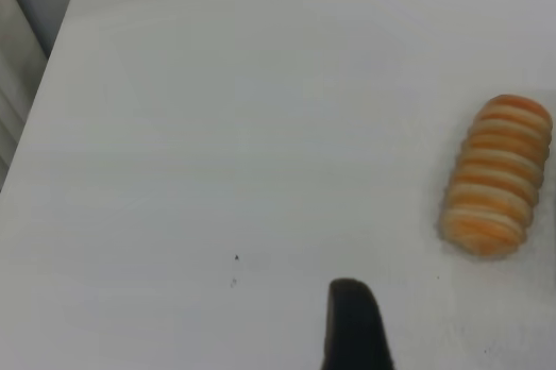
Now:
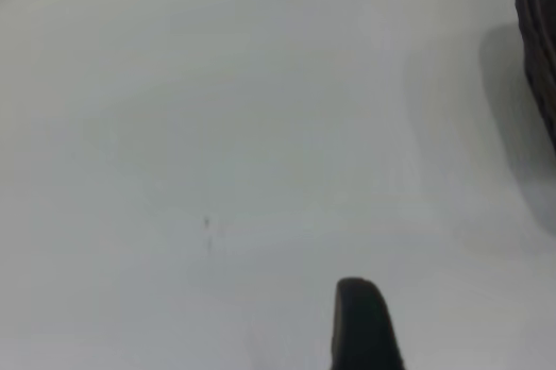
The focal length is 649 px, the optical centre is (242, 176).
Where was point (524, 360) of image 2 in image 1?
out of view
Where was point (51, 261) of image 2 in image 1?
[63, 254]
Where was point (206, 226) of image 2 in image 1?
[237, 259]
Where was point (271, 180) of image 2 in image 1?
[317, 229]
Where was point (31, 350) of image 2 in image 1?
[11, 341]
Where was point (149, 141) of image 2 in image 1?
[199, 163]
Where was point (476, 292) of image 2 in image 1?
out of view
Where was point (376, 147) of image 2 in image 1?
[438, 222]
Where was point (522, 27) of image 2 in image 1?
out of view
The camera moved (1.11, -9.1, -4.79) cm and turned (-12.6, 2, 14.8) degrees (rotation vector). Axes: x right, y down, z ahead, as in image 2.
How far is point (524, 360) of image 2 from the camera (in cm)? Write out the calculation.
Same point in image 1: out of view, so can't triangulate
Estimated depth ≈ 49.4 cm
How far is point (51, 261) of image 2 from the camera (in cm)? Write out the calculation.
Same point in image 1: (63, 254)
Lens distortion: small
Corrected for the turn = (63, 254) rotated by (12.6, -2, -14.8) degrees = (48, 159)
Disparity in y = 159 - 261 = -102 px
Pixels from centre = 159 - 176 = -17 px
Depth = (focal length * move down - pixels from centre * move ahead) / disparity = (649 * (-9.1) - (-17) * (-4.79)) / (-102) = (-5905.9 - 81.43) / (-102) = -5987.33 / (-102) = 58.7 cm
